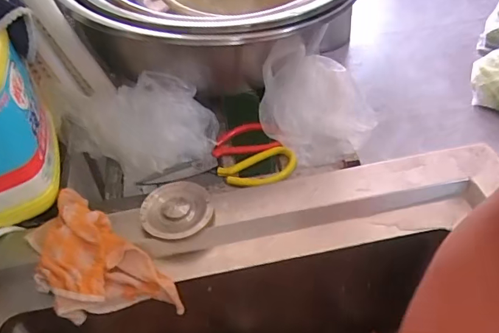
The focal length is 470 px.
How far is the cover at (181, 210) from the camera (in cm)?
54.2
